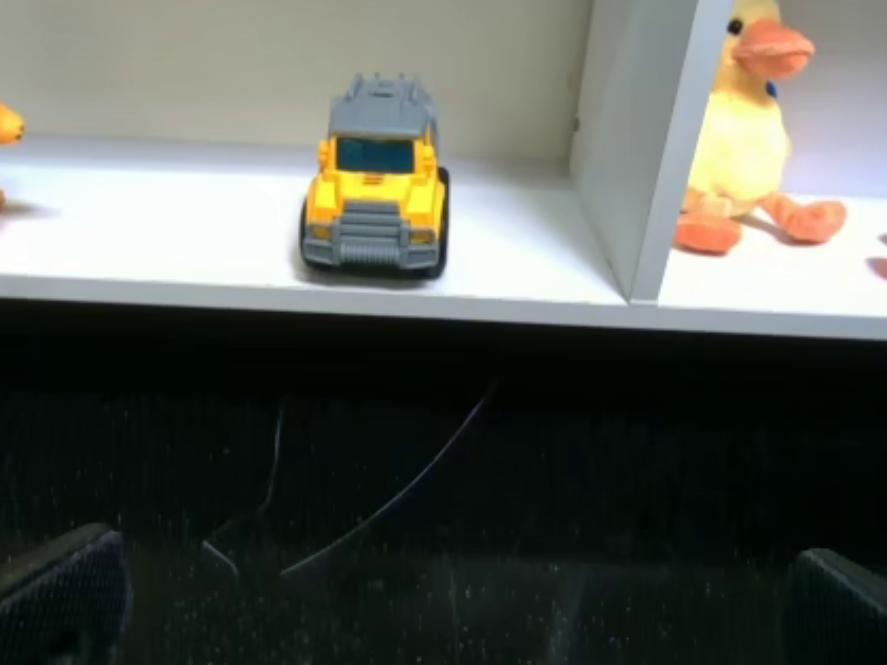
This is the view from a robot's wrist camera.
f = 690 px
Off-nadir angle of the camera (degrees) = 58
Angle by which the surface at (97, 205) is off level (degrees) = 0
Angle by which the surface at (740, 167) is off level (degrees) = 70
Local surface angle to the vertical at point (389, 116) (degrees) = 81
